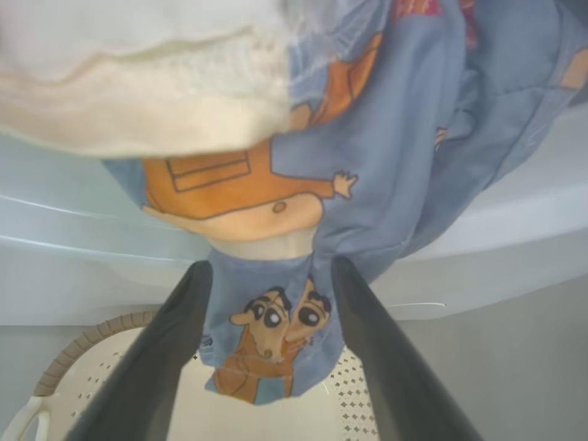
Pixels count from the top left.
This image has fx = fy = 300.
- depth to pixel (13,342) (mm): 266
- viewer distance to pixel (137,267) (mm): 157
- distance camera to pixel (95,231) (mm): 134
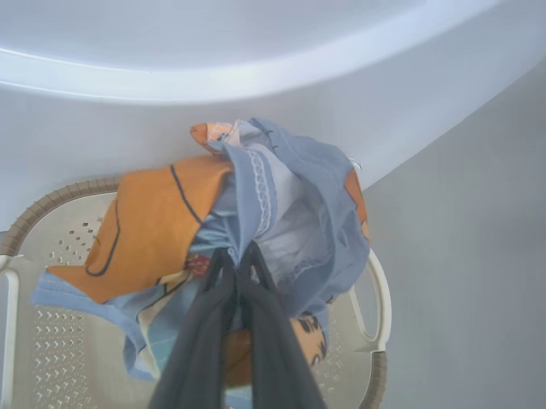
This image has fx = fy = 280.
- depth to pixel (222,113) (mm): 198
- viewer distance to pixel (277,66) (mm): 188
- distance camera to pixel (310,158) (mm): 131
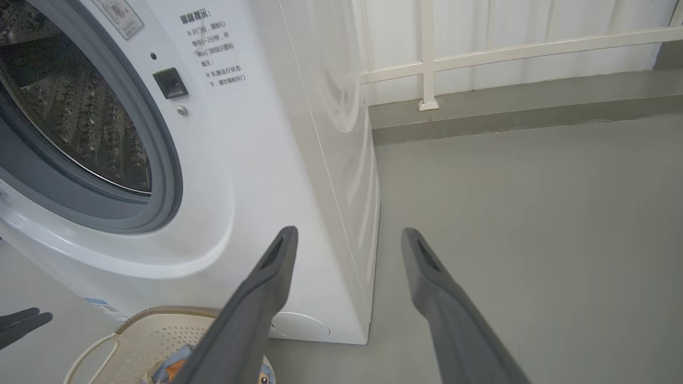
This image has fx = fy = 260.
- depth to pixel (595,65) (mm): 835
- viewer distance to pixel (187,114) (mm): 218
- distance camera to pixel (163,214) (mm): 308
